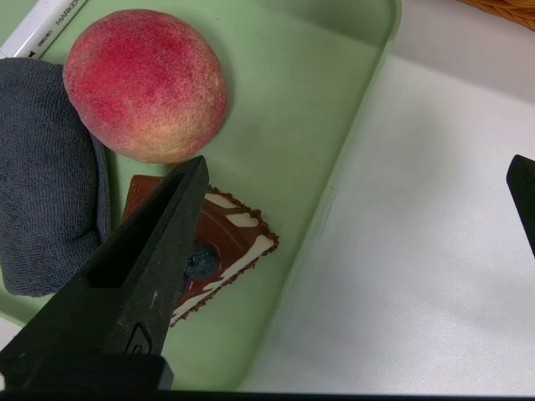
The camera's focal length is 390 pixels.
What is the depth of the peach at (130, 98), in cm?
18.2
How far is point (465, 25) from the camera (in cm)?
22.6
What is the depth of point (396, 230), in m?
0.22
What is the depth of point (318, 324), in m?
0.22
